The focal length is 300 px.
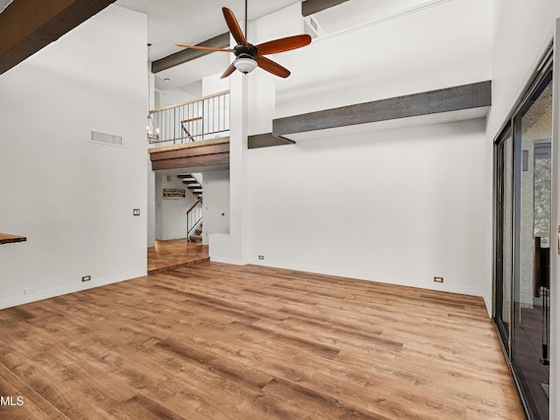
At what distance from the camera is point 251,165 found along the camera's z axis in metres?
6.51

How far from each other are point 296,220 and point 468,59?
361 cm

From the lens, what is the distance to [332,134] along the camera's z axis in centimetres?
535

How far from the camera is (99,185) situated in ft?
15.8

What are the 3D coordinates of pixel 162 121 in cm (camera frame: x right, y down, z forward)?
(-408, -308, 1038)

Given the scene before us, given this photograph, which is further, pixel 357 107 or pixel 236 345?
pixel 357 107

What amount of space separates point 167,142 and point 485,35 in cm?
871

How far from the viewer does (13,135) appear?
3.82 meters

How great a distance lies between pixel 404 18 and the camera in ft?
14.8

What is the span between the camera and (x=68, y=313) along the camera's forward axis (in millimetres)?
3586

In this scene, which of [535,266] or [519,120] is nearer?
[535,266]

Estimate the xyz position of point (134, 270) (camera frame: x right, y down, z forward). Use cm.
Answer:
(-262, 108, 534)

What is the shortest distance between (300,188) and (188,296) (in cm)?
287

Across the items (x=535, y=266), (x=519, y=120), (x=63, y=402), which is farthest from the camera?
(x=519, y=120)

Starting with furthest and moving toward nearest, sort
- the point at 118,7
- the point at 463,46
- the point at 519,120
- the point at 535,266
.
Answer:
1. the point at 118,7
2. the point at 463,46
3. the point at 519,120
4. the point at 535,266

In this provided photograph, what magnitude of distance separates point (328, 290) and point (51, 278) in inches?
159

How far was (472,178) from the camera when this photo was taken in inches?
175

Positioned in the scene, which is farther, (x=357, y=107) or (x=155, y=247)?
(x=155, y=247)

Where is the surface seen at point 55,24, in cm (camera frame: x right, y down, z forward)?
(-138, -114, 181)

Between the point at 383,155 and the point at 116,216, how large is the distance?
182 inches

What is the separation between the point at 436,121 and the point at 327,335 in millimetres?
3486

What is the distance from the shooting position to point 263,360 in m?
2.57

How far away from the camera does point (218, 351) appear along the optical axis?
2715mm
